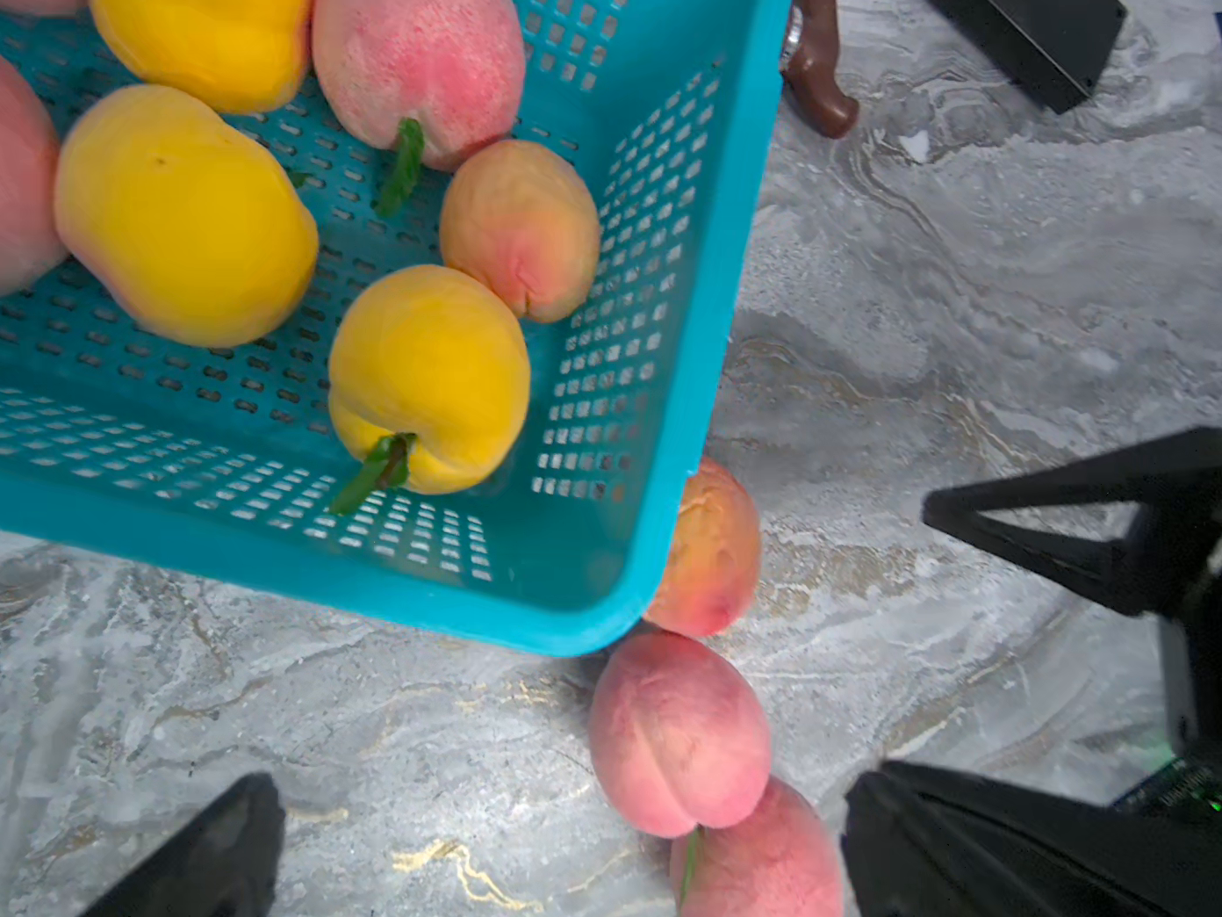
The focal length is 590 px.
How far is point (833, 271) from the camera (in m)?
0.33
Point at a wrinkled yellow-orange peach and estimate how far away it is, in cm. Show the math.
Location: (520, 216)
Edges: (455, 175), (594, 276)
Apparent size = sqrt((594 - 455)^2 + (276 - 175)^2) = 172 px
True size ≈ 6.5 cm
Depth = focal length * true size / apparent size = 590 * 6.5 / 172 = 22.3 cm
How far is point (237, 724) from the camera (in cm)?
25.2
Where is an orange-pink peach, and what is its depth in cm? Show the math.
Location: (678, 729)
Edges: (591, 749), (763, 713)
Apparent size = sqrt((763 - 591)^2 + (749 - 713)^2) = 176 px
True size ≈ 7.1 cm
Depth = focal length * true size / apparent size = 590 * 7.1 / 176 = 23.8 cm
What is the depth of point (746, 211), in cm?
20.1
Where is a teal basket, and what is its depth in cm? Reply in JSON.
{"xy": [16, 414], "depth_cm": 19.6}
